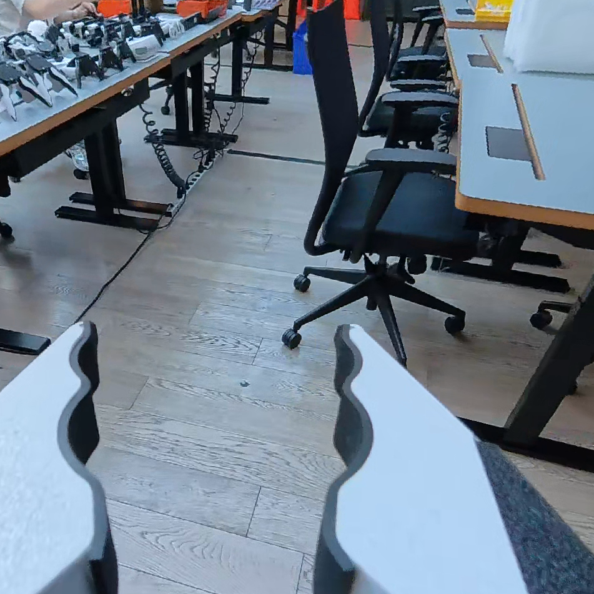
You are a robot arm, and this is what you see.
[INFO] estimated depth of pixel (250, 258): 242.0 cm
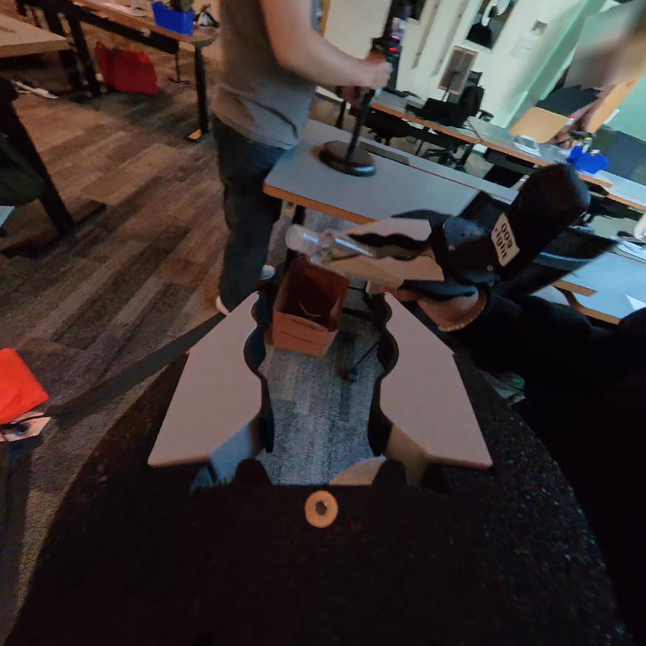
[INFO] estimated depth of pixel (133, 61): 269.7 cm
